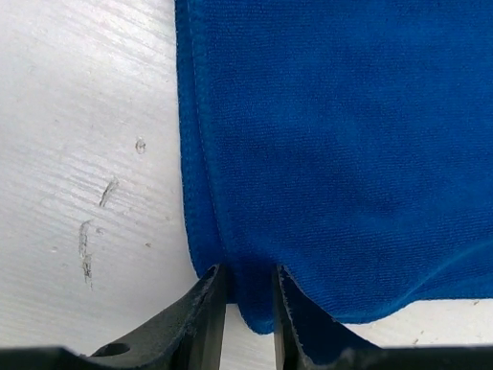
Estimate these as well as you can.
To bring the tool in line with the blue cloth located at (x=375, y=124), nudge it right.
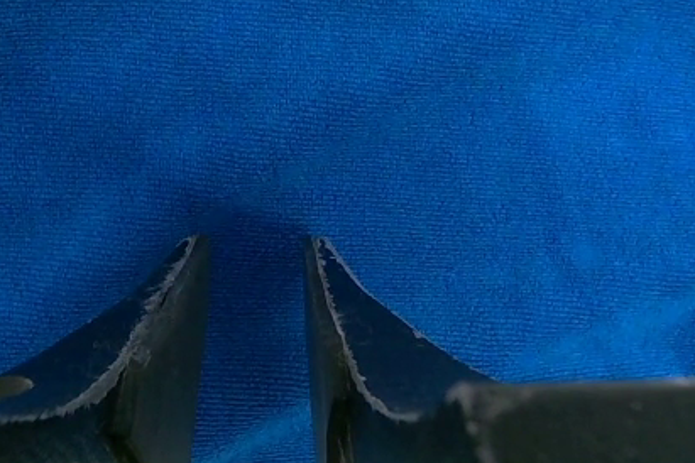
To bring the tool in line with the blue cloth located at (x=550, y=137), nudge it right.
